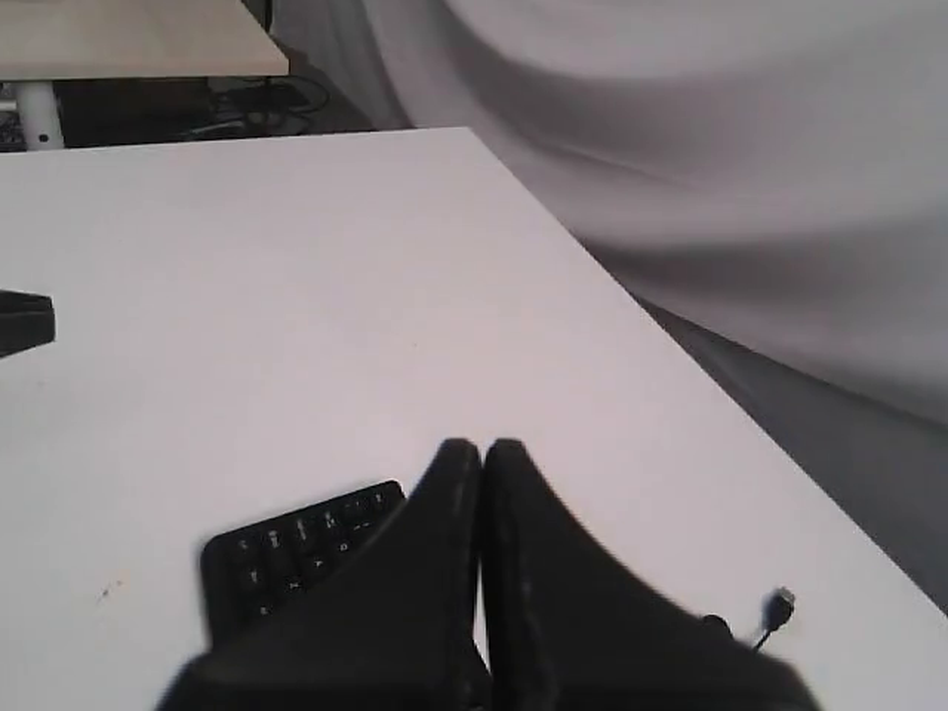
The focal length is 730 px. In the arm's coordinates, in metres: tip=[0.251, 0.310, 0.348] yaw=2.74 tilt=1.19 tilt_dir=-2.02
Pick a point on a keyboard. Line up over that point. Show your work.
Keyboard: pixel (289, 550)
Spot straight below the gripper: below the picture
Offset right in the picture ≈ -0.070 m
Offset up in the picture ≈ 0.197 m
Picture right, in the arm's axes = (cos(yaw), sin(yaw)) = (cos(2.74), sin(2.74)) = (-0.920, 0.391)
Picture up, in the arm's axes = (-sin(yaw), cos(yaw)) = (-0.391, -0.920)
Move = offset right * picture right + offset up * picture up = -0.070 * (-0.920, 0.391) + 0.197 * (-0.391, -0.920) = (-0.013, -0.209) m
Target = tip + move = (0.251, 0.310) + (-0.013, -0.209) = (0.238, 0.101) m
Distance to move = sqrt((-0.013)^2 + (-0.209)^2) = 0.209 m
Lined up already (within 0.02 m)? 0.209 >= 0.02, so no
